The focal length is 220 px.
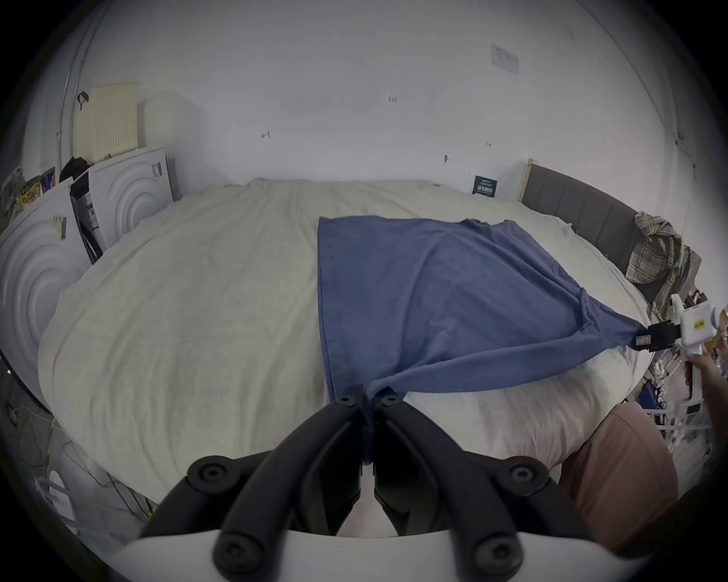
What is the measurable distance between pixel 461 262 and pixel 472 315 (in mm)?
123

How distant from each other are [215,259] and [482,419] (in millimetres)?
457

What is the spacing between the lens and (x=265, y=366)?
198 mm

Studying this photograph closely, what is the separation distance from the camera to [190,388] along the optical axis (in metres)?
0.161

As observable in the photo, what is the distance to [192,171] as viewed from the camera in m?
0.868

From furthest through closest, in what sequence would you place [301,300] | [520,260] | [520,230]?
1. [520,230]
2. [520,260]
3. [301,300]

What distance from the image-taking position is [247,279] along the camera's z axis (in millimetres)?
297

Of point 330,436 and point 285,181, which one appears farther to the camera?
point 285,181

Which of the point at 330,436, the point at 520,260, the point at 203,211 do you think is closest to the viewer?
the point at 330,436

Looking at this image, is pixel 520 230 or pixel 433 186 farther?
pixel 433 186

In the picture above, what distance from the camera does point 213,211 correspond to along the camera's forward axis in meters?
0.537

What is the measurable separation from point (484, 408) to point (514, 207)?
114.2 centimetres

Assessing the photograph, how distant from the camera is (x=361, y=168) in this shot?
1.022 metres

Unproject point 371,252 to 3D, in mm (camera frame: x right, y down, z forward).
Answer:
(12, -65, 354)

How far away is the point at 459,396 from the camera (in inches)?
7.20

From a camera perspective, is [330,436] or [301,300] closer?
[330,436]

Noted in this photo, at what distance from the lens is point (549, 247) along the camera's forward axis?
536mm

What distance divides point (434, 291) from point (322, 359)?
17.1 centimetres

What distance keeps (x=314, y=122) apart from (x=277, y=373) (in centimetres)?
114.2

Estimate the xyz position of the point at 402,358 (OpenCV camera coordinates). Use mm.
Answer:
(38, 67, 207)

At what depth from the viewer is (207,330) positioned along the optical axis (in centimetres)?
21.8

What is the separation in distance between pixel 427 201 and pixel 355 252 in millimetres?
515

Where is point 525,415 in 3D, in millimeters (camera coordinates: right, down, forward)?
(169, 130, 160)
